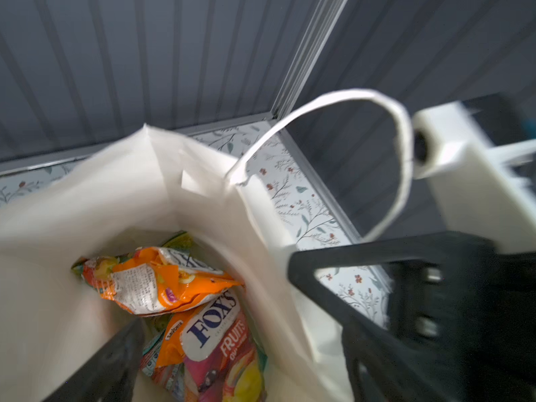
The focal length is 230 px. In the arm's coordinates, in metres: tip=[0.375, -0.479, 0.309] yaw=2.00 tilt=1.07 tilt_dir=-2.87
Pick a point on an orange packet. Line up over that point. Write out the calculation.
Orange packet: pixel (156, 278)
Where the gripper would land: (199, 347)
Offset right in the picture ≈ -0.045 m
Offset up in the picture ≈ 0.050 m
Picture right, in the arm's axes = (cos(yaw), sin(yaw)) = (cos(2.00), sin(2.00)) = (-0.416, 0.909)
Picture up, in the arm's axes = (-sin(yaw), cos(yaw)) = (-0.909, -0.416)
Move = offset right · picture right + offset up · picture up = -0.045 · (-0.416, 0.909) + 0.050 · (-0.909, -0.416) = (-0.027, -0.062) m
Target = tip + move = (0.375, -0.479) + (-0.027, -0.062) = (0.348, -0.541) m
Length of the move = √((-0.027)² + (-0.062)²) = 0.068 m
Lined up before the move (within 0.02 m)? 0.068 ≥ 0.02, so no
